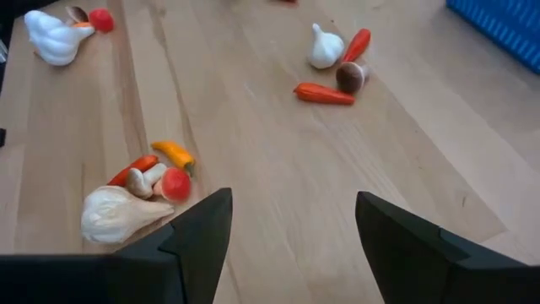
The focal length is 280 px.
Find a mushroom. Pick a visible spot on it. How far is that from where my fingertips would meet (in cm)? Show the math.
Where the fingertips would meet: pixel (296, 199), depth ≈ 10.9 cm
Mushroom: pixel (141, 181), depth ≈ 23.2 cm
Forward = object depth - fingertip depth = 23.2 - 10.9 = 12.3 cm
Right of the fingertips ≈ -12.0 cm
Down from the fingertips ≈ 0.5 cm
Total distance = sqrt(forward^2 + right^2 + down^2) = sqrt(12.3^2 + (-12.0)^2 + 0.5^2) = 17.2 cm
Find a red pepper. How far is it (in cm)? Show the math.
Pixel: (99, 17)
Edges: (91, 25), (110, 16)
Apparent size = sqrt((110 - 91)^2 + (25 - 16)^2) = 21 px
True size ≈ 3.0 cm
Depth = focal length * true size / apparent size = 280 * 3.0 / 21 = 40.0 cm
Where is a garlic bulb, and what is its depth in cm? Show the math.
Pixel: (329, 46)
Edges: (324, 67), (328, 33)
Apparent size = sqrt((328 - 324)^2 + (67 - 33)^2) = 34 px
True size ≈ 3.2 cm
Depth = focal length * true size / apparent size = 280 * 3.2 / 34 = 26.4 cm
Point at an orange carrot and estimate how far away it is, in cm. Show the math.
Pixel: (314, 93)
Edges: (294, 90), (354, 98)
Apparent size = sqrt((354 - 294)^2 + (98 - 90)^2) = 61 px
True size ≈ 5.5 cm
Depth = focal length * true size / apparent size = 280 * 5.5 / 61 = 25.2 cm
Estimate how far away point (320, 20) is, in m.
0.314
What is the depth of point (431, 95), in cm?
24.3
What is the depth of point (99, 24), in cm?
37.2
